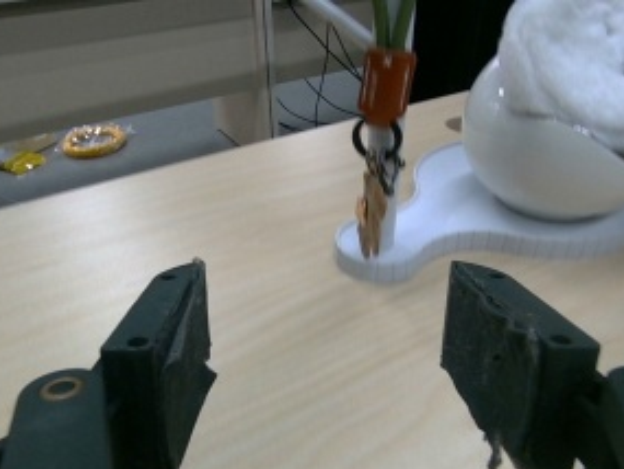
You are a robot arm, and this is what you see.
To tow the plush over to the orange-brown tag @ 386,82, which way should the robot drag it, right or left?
Left.
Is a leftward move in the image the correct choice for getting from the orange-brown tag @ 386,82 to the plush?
No.
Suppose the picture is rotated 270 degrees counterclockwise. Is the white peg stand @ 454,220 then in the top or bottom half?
Bottom.
